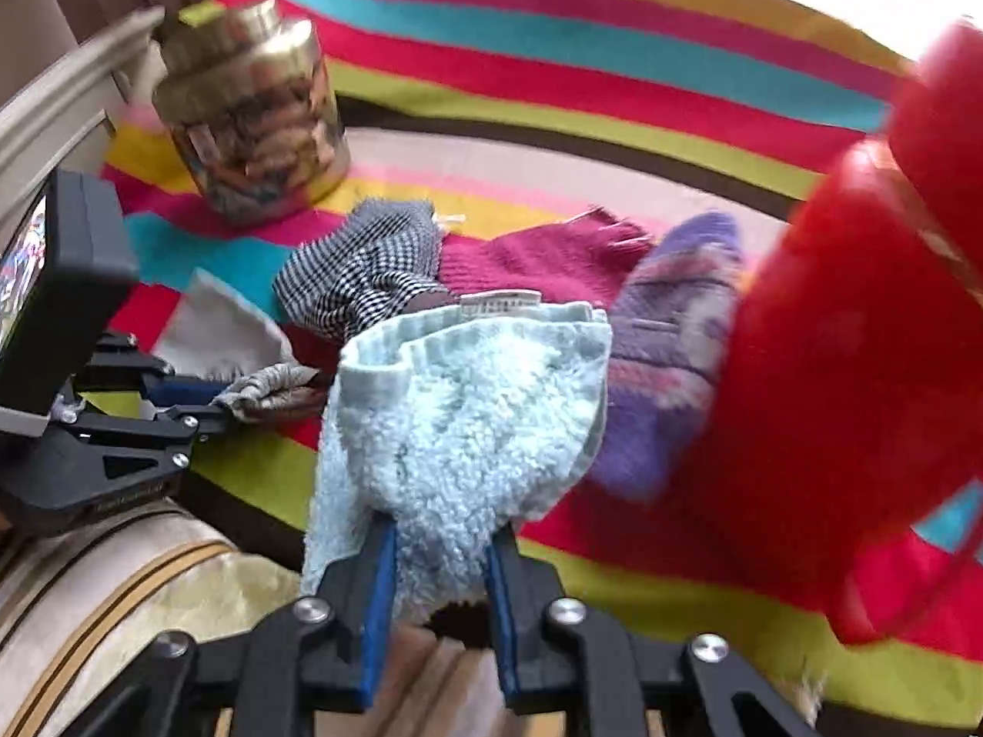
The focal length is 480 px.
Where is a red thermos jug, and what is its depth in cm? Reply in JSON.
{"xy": [847, 398], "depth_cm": 10.4}
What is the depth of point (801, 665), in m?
0.15
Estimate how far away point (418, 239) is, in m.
0.26
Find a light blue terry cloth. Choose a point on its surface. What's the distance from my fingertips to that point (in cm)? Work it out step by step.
Where the fingertips would meet: pixel (444, 537), depth: about 12.9 cm
Light blue terry cloth: pixel (463, 419), depth: about 11.4 cm
Forward = object depth - fingertip depth = 11.4 - 12.9 = -1.5 cm
Right of the fingertips: about 0.4 cm
Down from the fingertips: about -3.3 cm
Distance = sqrt(forward^2 + right^2 + down^2) = sqrt((-1.5)^2 + 0.4^2 + (-3.3)^2) = 3.6 cm
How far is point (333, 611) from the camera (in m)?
0.08
